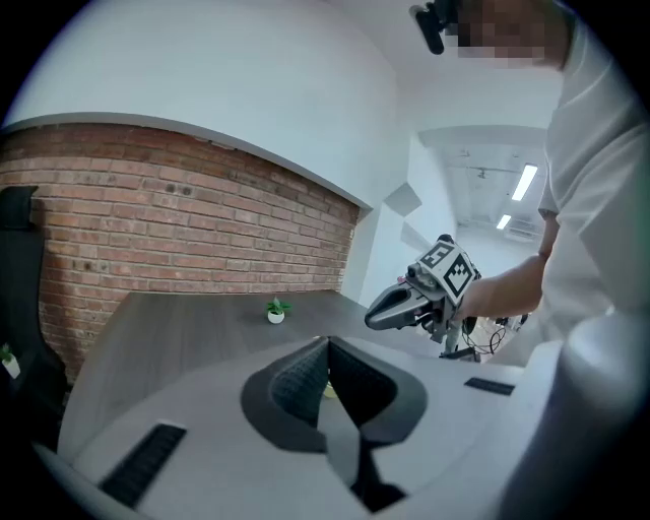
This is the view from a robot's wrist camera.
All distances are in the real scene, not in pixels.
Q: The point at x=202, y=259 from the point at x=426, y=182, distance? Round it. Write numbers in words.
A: one hundred sixty-seven centimetres
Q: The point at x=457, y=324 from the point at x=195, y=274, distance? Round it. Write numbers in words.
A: ninety-one centimetres
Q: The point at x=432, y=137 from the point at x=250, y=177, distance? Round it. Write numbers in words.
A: one hundred thirty-eight centimetres
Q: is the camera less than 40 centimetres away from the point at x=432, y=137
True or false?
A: false
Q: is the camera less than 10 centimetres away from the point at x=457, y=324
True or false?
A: false
